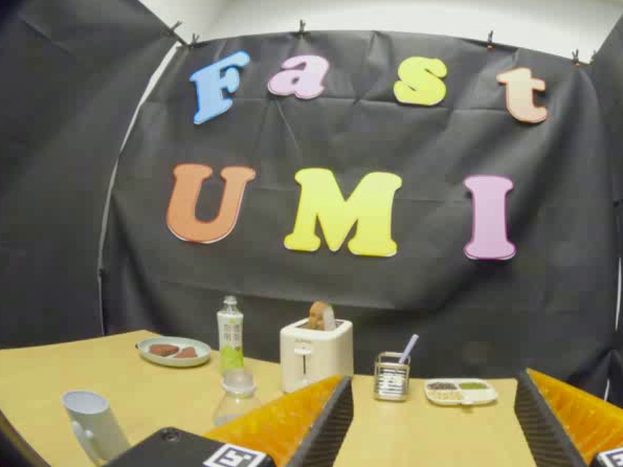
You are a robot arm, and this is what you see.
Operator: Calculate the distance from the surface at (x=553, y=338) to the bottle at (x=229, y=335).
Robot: From the surface at (x=553, y=338) to the bottle at (x=229, y=335) it is 867 mm.
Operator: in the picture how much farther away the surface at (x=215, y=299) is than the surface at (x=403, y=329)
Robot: In this image, the surface at (x=215, y=299) is behind the surface at (x=403, y=329) by roughly 152 mm.
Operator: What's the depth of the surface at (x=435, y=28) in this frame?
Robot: The camera's distance to the surface at (x=435, y=28) comes out to 1112 mm.
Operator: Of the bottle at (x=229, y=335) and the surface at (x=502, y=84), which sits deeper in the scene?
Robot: From the camera's viewpoint, the farther of the bottle at (x=229, y=335) and the surface at (x=502, y=84) is the surface at (x=502, y=84).
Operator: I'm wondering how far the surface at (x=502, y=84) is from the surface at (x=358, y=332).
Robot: The distance of the surface at (x=358, y=332) from the surface at (x=502, y=84) is about 1069 mm.
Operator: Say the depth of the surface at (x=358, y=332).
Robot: Along the camera's viewing axis, the surface at (x=358, y=332) is 906 mm out.
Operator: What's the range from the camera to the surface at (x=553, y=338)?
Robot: From the viewpoint of this photo, the surface at (x=553, y=338) is 730 mm away.
